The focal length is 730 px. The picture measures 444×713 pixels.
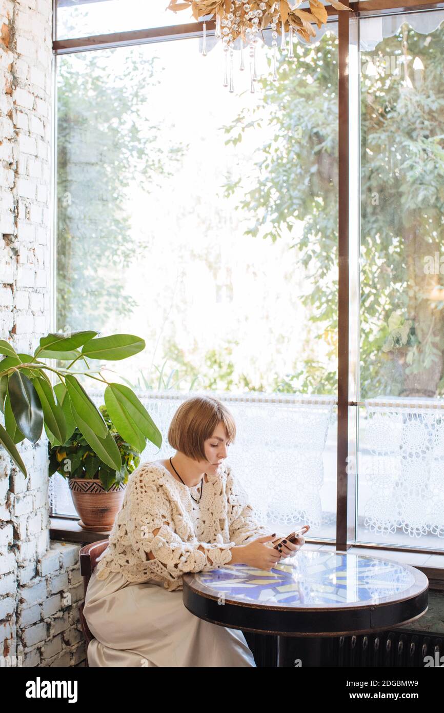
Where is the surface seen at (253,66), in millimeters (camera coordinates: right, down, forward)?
(82, -755, 1903)

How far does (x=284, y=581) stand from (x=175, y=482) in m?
0.48

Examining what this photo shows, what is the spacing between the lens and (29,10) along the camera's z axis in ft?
9.39

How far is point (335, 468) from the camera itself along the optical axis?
300 centimetres

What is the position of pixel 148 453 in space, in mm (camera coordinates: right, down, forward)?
(-328, 431, 3254)

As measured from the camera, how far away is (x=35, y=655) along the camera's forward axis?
287 cm

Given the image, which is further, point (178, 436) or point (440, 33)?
point (440, 33)

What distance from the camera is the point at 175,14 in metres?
3.14

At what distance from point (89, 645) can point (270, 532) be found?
2.37ft

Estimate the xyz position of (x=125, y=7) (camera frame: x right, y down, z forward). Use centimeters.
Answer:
(-44, -159, 331)

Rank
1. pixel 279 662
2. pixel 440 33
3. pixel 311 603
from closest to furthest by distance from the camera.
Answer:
pixel 311 603
pixel 279 662
pixel 440 33

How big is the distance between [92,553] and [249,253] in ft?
4.74

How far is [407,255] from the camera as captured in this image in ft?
9.55

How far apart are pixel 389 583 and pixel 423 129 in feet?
5.81

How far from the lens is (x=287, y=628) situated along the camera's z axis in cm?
182

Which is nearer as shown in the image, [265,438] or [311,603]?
[311,603]

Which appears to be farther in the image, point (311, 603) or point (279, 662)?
point (279, 662)

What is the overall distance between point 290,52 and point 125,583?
1.61 m

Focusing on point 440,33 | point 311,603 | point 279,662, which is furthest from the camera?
point 440,33

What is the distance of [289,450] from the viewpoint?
302 cm

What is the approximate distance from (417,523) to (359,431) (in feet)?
1.39

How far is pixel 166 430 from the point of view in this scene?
322cm
